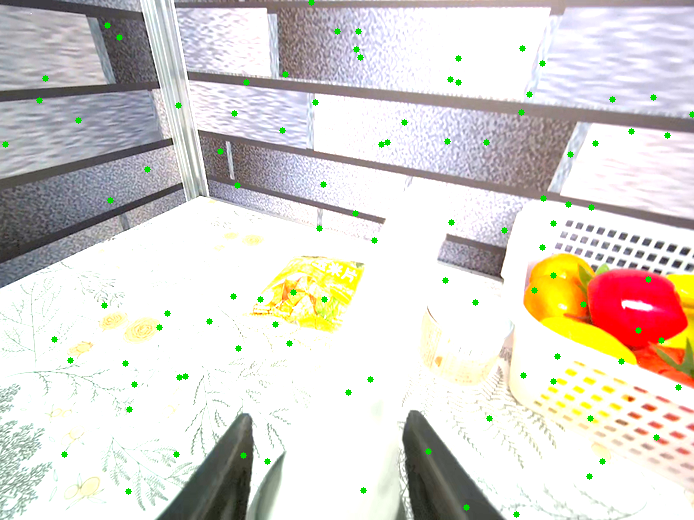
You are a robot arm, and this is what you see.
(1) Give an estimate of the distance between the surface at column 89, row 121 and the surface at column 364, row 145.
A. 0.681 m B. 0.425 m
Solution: B. 0.425 m
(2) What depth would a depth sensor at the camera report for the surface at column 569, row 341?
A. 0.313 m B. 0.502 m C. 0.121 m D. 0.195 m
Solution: D. 0.195 m
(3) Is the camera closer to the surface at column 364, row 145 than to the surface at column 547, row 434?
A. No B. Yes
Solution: A. No
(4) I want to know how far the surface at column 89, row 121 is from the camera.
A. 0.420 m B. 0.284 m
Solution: A. 0.420 m
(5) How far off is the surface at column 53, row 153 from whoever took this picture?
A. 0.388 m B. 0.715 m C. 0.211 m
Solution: A. 0.388 m
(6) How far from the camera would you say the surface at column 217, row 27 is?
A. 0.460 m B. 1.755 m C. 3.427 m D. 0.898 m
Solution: A. 0.460 m
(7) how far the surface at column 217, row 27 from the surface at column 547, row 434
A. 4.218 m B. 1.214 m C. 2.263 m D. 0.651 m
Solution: D. 0.651 m
